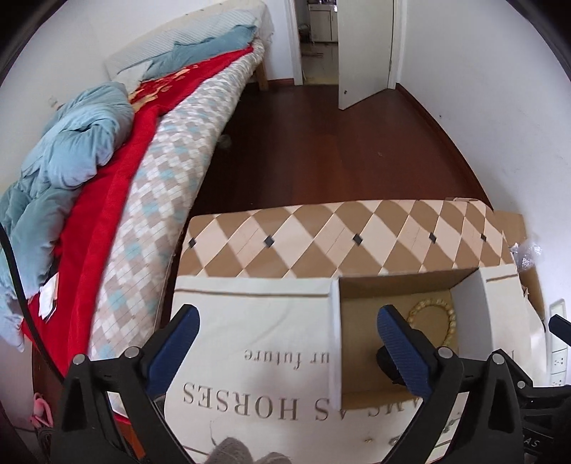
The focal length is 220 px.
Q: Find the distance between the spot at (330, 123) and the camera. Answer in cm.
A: 120
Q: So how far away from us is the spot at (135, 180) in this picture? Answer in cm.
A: 37
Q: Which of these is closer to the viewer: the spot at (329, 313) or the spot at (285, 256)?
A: spot at (329, 313)
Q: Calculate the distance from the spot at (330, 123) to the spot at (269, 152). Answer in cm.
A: 45
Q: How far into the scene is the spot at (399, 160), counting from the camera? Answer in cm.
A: 99
